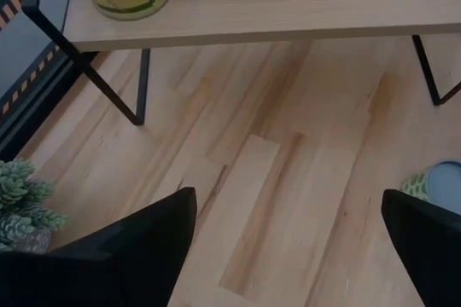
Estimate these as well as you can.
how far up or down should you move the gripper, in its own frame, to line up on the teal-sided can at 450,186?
2.9 in down
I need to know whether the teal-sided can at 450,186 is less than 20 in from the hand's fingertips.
yes
